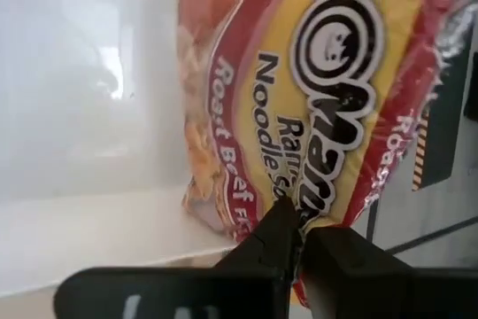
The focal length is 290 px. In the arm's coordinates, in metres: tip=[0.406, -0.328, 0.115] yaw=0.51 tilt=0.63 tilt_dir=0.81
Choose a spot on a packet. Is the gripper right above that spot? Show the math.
Packet: pixel (311, 73)
Going straight down, the gripper lands at: (197, 166)
Offset right in the image: about -0.014 m, after correcting for the viewing angle (in raw pixels, the point is right of the landing spot)
Offset up in the image: about 0.048 m
Image right, in the arm's axes = (cos(yaw), sin(yaw)) = (cos(0.51), sin(0.51)) = (0.873, 0.488)
Image up, in the arm's axes = (-sin(yaw), cos(yaw)) = (-0.488, 0.873)
Move = offset right * image right + offset up * image up = -0.014 * (0.873, 0.488) + 0.048 * (-0.488, 0.873) = (-0.036, 0.035) m
New position = tip + move = (0.406, -0.328) + (-0.036, 0.035) = (0.370, -0.293) m
Distance to move = sqrt((-0.036)^2 + 0.035^2) = 0.050 m
Lined up (within 0.02 m)? 0.050 >= 0.02, so no
